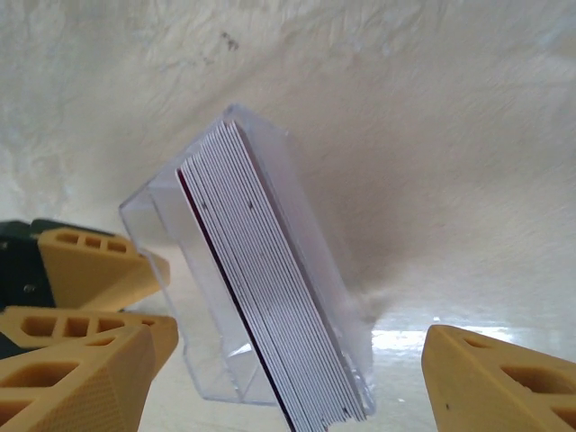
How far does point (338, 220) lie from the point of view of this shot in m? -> 0.167 meters
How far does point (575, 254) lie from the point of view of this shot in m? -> 0.125 meters
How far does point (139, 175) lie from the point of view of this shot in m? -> 0.227 meters
